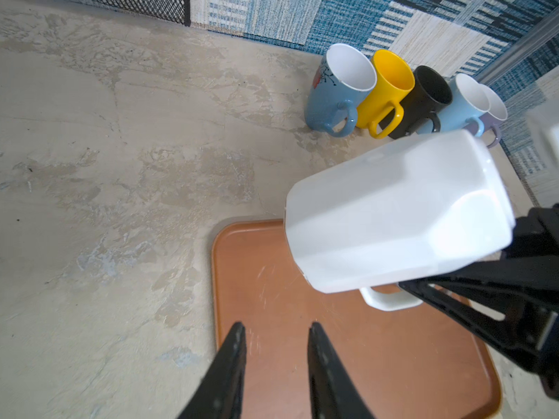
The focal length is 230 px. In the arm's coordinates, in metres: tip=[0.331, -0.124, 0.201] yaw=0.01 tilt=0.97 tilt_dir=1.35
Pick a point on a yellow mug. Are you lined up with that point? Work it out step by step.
Yellow mug: pixel (394, 90)
Where the gripper would land, going straight down: (222, 333)
Offset right in the image ≈ 0.215 m
Offset up in the image ≈ 0.305 m
Image right, in the arm's axes = (cos(yaw), sin(yaw)) = (cos(0.01), sin(0.01)) = (1.000, 0.010)
Image up, in the arm's axes = (-sin(yaw), cos(yaw)) = (-0.010, 1.000)
Move = offset right * image right + offset up * image up = 0.215 * (1.000, 0.010) + 0.305 * (-0.010, 1.000) = (0.212, 0.307) m
Target = tip + move = (0.331, -0.124) + (0.212, 0.307) = (0.543, 0.183) m
Distance to move = sqrt(0.212^2 + 0.307^2) = 0.373 m
Lined up (within 0.02 m)? 0.373 >= 0.02, so no
